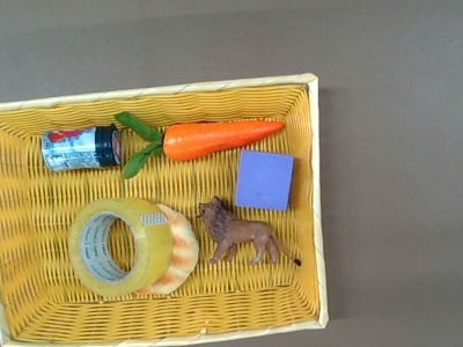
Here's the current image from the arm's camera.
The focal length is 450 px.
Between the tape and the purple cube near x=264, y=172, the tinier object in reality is the purple cube.
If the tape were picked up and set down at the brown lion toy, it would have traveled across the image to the right.
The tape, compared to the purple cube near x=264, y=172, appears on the left side in the image.
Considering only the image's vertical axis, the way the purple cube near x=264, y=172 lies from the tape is up.
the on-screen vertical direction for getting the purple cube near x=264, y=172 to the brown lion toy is down
